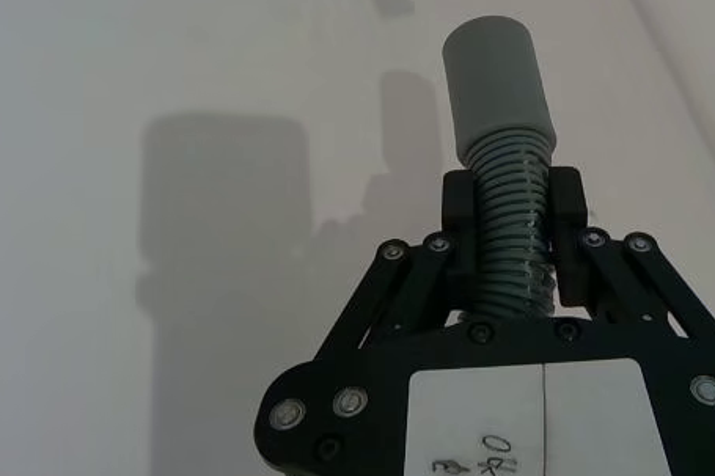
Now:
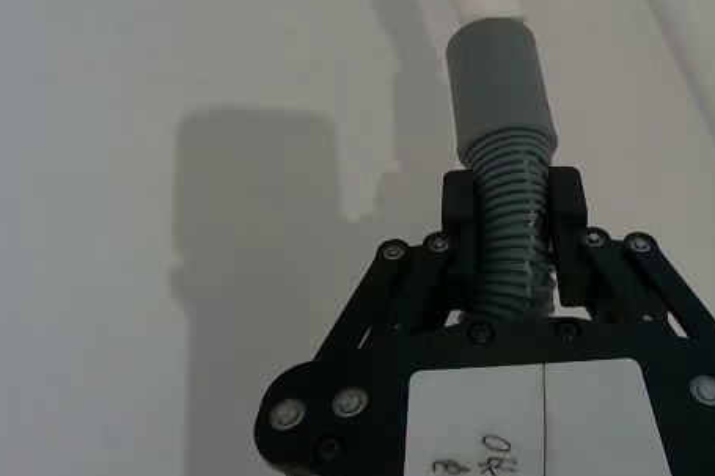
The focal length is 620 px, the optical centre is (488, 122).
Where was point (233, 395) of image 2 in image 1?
[220, 295]
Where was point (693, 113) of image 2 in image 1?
[638, 47]
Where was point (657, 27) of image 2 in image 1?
out of view
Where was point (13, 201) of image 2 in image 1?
out of view
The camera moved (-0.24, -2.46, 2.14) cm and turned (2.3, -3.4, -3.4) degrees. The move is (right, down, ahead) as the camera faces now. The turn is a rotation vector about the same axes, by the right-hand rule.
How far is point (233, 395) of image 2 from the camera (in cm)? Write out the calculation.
Same point in image 1: (220, 295)
Lens distortion: small
Corrected for the turn = (220, 295) rotated by (-2.3, 3.4, 3.4) degrees = (250, 303)
Disparity in y = 303 − 395 = -92 px
Pixels from centre = 303 − 122 = 181 px
Depth = (focal length × move down − pixels from centre × move ahead) ÷ disparity = (620 × (-2.46) − 181 × 2.14) ÷ (-92) = (-1525.2 − 387.34) ÷ (-92) = -1912.54 ÷ (-92) = 20.8 cm
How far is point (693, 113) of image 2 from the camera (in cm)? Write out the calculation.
Same point in image 1: (638, 47)
Lens distortion: small
Corrected for the turn = (638, 47) rotated by (-2.3, 3.4, 3.4) degrees = (680, 81)
Disparity in y = 81 − 113 = -32 px
Pixels from centre = 81 − 122 = -41 px
Depth = (focal length × move down − pixels from centre × move ahead) ÷ disparity = (620 × (-2.46) − (-41) × 2.14) ÷ (-32) = (-1525.2 − (-87.74)) ÷ (-32) = -1437.46 ÷ (-32) = 44.9 cm
